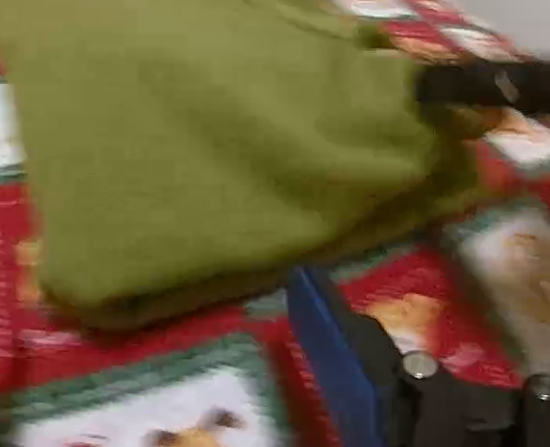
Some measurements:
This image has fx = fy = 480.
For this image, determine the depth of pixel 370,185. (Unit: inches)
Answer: 6.6 in
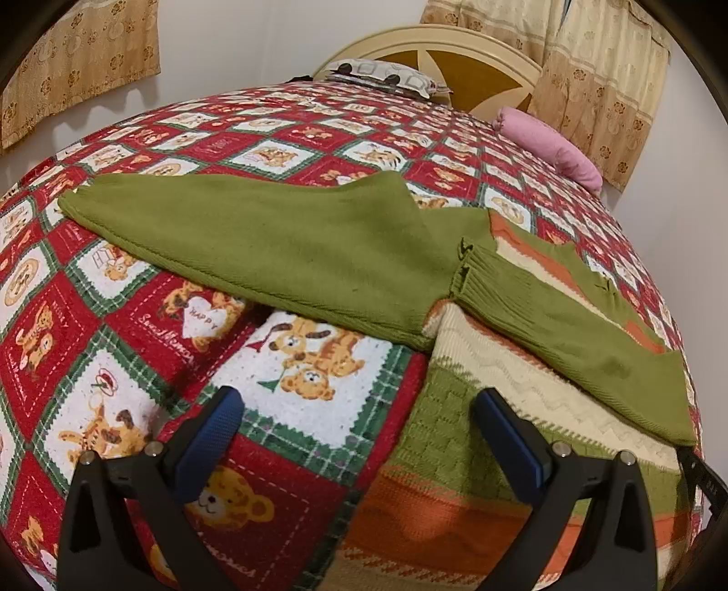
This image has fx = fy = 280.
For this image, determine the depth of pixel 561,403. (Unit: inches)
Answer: 4.7 in
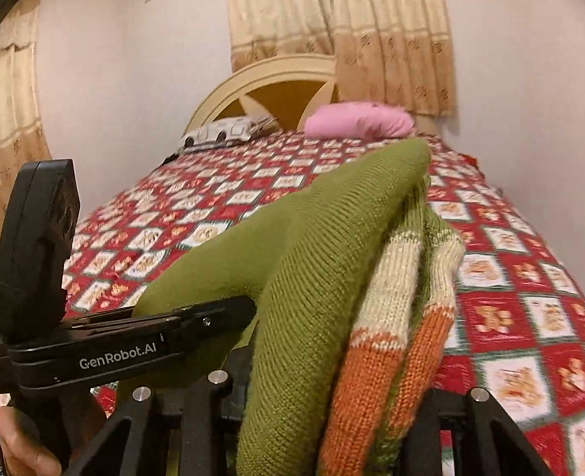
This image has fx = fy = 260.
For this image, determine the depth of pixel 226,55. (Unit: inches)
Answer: 60.4 in
